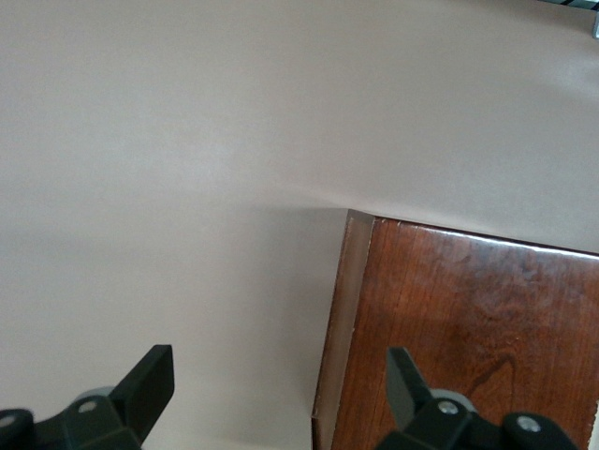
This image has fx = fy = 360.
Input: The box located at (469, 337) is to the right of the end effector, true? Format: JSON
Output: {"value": true}
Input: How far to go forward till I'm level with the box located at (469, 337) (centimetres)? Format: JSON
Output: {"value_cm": 18.9}
